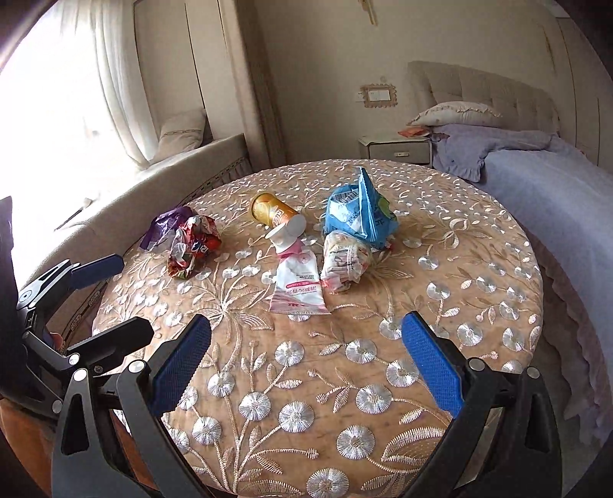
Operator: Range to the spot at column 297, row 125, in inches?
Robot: 63.6 inches.
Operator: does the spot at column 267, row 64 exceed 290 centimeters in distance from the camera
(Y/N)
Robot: N.
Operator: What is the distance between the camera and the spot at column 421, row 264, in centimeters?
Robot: 24.0 centimeters.
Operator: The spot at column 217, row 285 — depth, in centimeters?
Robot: 27.7 centimeters.
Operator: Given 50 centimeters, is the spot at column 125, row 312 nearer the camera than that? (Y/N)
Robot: Y.
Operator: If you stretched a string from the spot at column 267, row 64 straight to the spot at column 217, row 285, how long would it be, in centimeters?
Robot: 172.3 centimeters.
